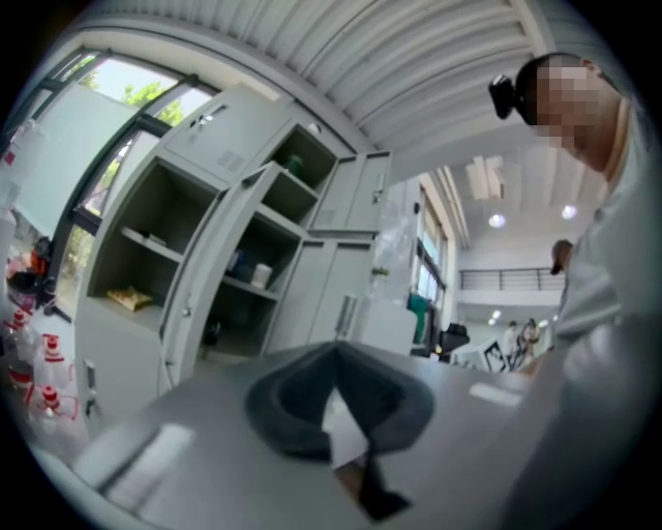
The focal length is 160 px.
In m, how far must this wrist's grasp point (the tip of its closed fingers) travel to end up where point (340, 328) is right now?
0.27

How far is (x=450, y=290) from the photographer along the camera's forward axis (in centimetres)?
453.5

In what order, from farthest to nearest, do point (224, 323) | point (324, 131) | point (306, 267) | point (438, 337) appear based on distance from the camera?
1. point (438, 337)
2. point (324, 131)
3. point (224, 323)
4. point (306, 267)

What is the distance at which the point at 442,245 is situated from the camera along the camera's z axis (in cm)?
479.7

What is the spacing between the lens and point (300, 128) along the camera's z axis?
54.2 cm

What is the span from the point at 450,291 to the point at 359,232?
18.898 ft

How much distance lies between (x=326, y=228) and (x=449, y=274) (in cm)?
596.2

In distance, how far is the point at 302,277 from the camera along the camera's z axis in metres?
0.48

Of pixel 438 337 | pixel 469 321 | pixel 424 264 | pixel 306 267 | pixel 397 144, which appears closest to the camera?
pixel 306 267

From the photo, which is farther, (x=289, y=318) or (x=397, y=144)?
(x=397, y=144)

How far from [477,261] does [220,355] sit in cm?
762.4

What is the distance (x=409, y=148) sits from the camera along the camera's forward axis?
1.30m

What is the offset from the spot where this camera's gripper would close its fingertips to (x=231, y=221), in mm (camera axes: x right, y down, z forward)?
(-190, -134, 138)

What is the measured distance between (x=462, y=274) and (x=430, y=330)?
5.17 m

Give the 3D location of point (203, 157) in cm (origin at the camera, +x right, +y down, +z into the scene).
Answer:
(-37.5, -31.5, 32.3)

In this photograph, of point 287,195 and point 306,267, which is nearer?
point 306,267

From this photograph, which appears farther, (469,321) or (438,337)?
(469,321)

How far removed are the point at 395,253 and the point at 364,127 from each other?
1.39m

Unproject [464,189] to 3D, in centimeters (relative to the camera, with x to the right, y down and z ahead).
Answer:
(402.1, -229.1, 358.9)

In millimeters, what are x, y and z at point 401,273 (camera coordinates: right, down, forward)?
(496, 59, 1049)

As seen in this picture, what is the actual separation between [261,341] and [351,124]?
190.7 cm

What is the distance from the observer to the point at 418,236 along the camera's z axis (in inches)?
117.61

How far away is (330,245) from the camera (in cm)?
46.2

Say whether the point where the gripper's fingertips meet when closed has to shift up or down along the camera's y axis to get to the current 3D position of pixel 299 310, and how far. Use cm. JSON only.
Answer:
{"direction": "down", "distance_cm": 7.3}

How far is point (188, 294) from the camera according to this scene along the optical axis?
0.23 m

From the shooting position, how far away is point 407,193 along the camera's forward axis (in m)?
2.17

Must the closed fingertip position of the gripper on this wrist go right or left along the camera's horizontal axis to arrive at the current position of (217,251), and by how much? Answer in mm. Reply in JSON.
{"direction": "left", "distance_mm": 164}
